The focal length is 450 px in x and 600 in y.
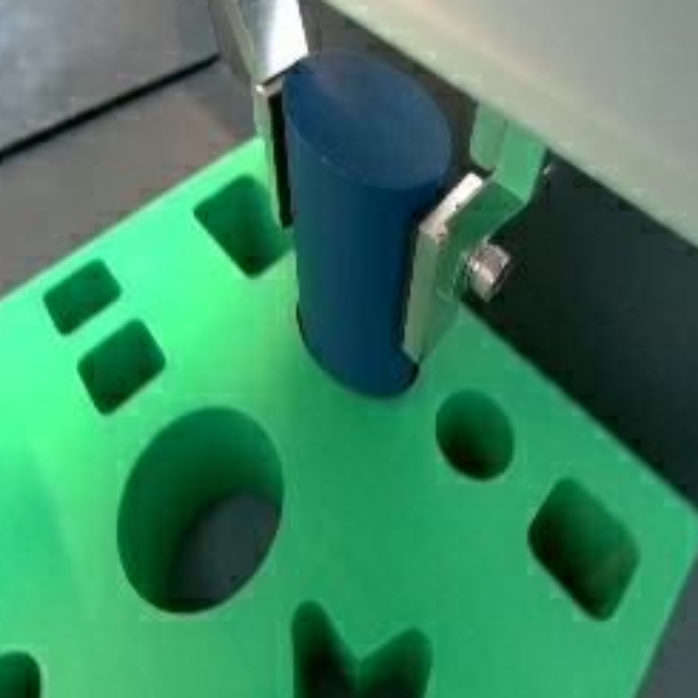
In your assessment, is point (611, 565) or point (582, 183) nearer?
point (611, 565)

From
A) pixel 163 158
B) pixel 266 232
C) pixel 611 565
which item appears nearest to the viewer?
pixel 611 565

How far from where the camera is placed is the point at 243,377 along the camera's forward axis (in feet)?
0.538

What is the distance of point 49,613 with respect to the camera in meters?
0.124

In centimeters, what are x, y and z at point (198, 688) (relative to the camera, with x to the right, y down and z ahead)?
(-4.0, 6.7, 11.5)

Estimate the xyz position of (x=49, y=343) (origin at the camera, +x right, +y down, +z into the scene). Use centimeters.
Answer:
(-11.9, -0.2, 17.3)

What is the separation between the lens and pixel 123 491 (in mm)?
143

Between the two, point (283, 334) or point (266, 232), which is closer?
point (283, 334)

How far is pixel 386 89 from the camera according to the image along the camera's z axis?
0.130m

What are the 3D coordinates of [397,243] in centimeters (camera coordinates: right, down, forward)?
(1.3, -2.1, 12.1)

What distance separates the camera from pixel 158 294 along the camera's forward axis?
185mm

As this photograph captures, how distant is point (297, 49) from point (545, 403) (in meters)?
0.121

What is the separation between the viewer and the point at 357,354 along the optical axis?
0.485 feet

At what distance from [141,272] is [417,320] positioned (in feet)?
0.420

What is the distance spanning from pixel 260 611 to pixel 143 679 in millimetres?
33

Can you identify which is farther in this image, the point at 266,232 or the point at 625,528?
the point at 266,232

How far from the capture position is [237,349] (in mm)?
170

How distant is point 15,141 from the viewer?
1.072ft

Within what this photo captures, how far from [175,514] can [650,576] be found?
0.533 ft

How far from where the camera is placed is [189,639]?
0.396 feet

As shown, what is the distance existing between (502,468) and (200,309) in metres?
0.126

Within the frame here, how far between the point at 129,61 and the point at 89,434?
0.306 m

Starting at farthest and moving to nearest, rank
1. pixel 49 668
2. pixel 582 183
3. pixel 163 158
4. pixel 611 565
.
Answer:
pixel 163 158, pixel 582 183, pixel 611 565, pixel 49 668
